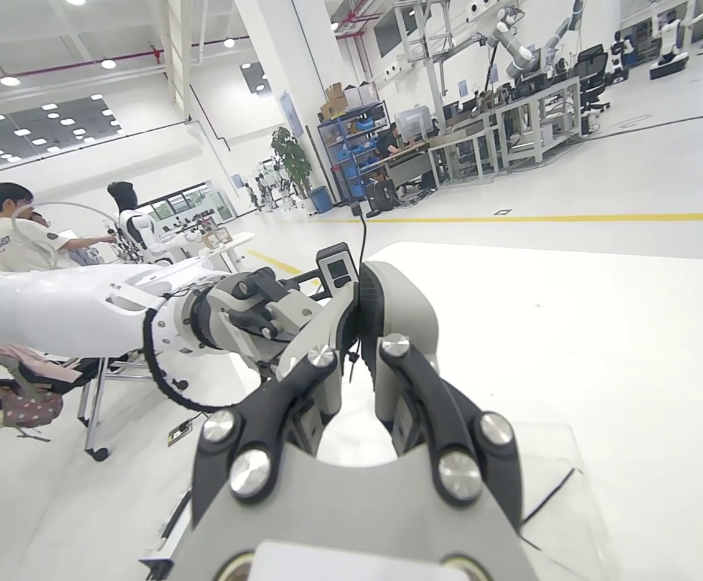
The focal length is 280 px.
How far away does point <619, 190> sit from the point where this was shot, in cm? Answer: 205.1 cm
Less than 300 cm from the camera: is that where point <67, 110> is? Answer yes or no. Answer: no
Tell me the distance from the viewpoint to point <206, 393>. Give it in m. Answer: 1.735 m
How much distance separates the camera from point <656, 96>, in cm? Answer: 348.2 cm
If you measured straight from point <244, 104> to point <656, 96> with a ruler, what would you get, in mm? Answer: 6980 mm
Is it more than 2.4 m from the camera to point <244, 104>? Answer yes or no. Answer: yes
